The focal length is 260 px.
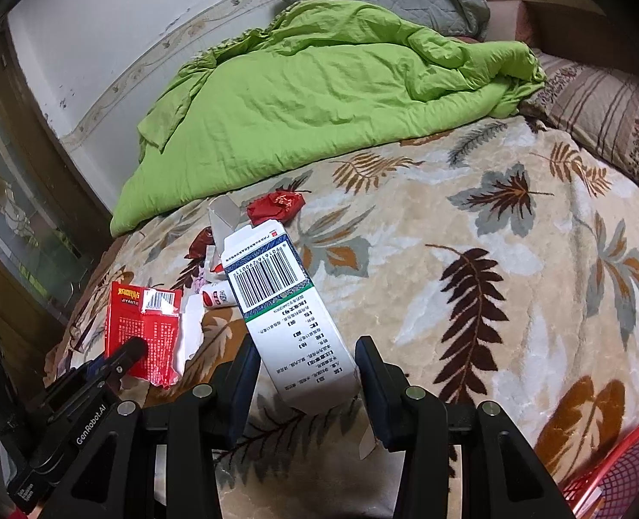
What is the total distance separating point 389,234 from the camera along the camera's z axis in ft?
0.923

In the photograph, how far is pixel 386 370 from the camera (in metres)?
0.090

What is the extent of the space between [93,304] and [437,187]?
2.429 ft

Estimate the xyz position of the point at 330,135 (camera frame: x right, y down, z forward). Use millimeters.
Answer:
(24, -252, 493)

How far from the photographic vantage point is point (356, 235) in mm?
303

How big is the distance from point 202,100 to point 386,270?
2.144ft

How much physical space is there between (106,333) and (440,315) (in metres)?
0.272

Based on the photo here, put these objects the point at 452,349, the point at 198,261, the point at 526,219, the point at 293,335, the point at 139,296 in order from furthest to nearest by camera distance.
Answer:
1. the point at 198,261
2. the point at 526,219
3. the point at 139,296
4. the point at 452,349
5. the point at 293,335

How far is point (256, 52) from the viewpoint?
2.020 ft

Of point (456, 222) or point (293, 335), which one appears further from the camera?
point (456, 222)

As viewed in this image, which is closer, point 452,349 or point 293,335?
point 293,335

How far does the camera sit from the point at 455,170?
0.337 m

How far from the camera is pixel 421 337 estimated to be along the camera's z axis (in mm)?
185

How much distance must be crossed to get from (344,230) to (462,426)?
0.891ft

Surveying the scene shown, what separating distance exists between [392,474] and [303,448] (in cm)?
6.7

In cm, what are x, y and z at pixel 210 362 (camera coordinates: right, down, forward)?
(-11.0, 10.4, 23.7)

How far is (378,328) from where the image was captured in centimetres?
20.6

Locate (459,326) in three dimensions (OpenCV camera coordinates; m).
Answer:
(0.108, 0.050, 0.178)

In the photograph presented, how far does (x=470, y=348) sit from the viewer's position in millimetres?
162

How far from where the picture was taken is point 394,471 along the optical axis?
0.124 metres

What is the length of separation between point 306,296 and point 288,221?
27.7cm

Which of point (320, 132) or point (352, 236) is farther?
point (320, 132)

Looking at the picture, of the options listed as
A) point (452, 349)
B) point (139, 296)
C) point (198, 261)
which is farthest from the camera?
point (198, 261)
